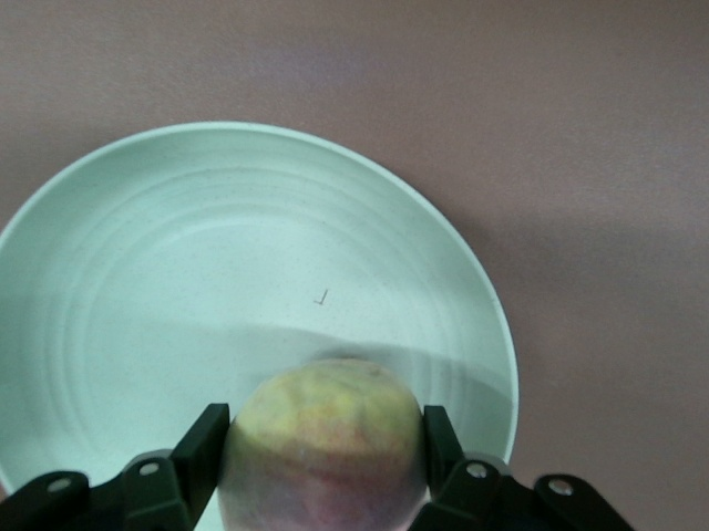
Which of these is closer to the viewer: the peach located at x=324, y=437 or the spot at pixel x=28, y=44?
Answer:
The peach located at x=324, y=437.
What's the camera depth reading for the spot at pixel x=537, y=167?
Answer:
17.5 cm.
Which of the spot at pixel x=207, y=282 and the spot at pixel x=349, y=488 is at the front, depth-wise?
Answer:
The spot at pixel x=349, y=488.
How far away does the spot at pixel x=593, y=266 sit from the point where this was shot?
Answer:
18.2 cm.
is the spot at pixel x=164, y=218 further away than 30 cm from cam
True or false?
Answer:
False.
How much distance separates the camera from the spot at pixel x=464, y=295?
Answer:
17.1 cm.
